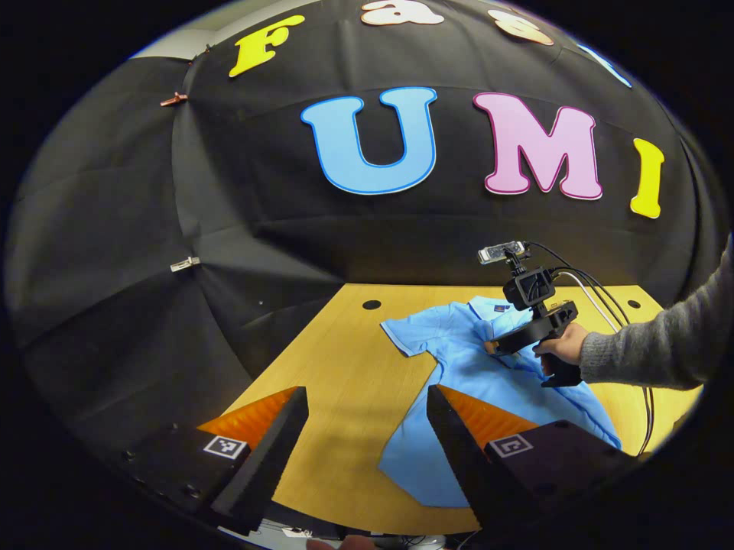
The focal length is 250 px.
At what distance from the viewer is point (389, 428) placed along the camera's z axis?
0.281m

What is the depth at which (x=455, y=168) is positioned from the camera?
19.68 inches

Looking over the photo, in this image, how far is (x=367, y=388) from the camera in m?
0.364

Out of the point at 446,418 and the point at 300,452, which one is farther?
the point at 300,452

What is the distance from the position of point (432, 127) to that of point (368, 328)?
0.552m

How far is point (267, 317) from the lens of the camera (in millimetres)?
763

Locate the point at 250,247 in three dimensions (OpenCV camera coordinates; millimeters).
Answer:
(-359, -96, 690)

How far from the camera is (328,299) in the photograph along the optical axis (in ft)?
2.617

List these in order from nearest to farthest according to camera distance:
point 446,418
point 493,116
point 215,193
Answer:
point 446,418 → point 493,116 → point 215,193

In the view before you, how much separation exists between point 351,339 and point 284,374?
0.540 ft

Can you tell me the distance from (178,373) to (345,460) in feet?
2.042

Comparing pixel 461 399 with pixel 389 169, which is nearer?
pixel 461 399

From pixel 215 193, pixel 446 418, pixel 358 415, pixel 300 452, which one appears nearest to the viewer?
pixel 446 418

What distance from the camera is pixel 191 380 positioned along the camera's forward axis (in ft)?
1.827

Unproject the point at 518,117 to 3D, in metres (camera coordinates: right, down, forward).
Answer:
(0.353, -0.420, 0.369)

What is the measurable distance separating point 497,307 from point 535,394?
0.299m

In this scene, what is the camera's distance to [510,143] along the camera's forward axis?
417 mm

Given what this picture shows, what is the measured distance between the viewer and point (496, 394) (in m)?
0.297

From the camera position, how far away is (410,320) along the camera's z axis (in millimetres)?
547

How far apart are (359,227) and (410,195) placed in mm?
169

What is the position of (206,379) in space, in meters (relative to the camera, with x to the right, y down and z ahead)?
(-0.529, 0.388, 0.610)

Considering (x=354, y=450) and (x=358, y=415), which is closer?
(x=354, y=450)

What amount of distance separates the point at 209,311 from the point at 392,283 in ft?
1.952
